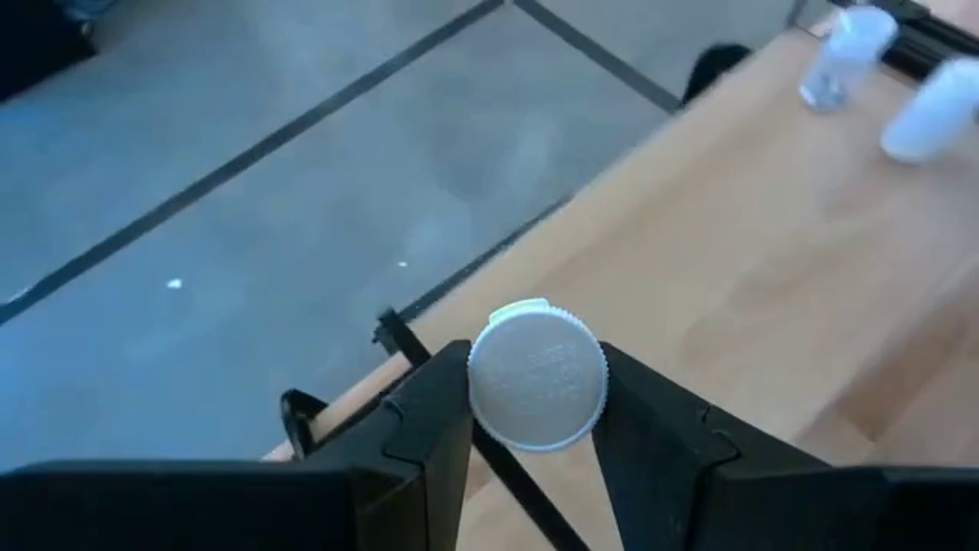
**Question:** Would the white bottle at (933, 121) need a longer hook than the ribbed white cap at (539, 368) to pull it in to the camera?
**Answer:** Yes.

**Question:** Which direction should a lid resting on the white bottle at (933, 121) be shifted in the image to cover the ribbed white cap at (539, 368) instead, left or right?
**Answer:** Left.

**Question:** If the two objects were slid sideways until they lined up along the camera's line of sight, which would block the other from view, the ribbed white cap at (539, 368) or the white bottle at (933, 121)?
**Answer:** The ribbed white cap.

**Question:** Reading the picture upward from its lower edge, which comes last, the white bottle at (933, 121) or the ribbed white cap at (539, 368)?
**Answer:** The white bottle.

